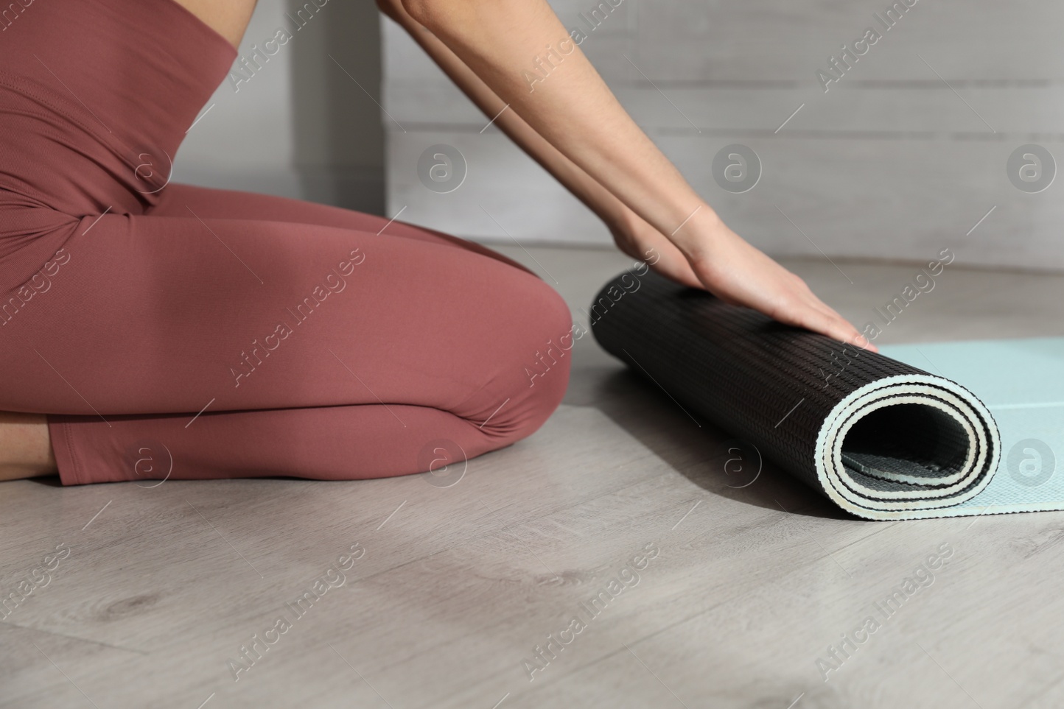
- How far does the black yoga mat at (x=803, y=400) lie from the point of view of this shot (m)? Answer in JSON.
- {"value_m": 1.42}
- Calculate the distance from the surface at (x=526, y=597) to the black yoga mat at (x=803, y=400). [m] Answer in JSON.
- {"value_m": 0.31}
- Taking depth into account, what's the distance between the surface at (x=202, y=548) and the surface at (x=575, y=564) (m)? Answer in JSON.
- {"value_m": 0.31}
- quick q: the surface at (x=526, y=597) under 2 m from the cam? Answer in JSON.
- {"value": true}
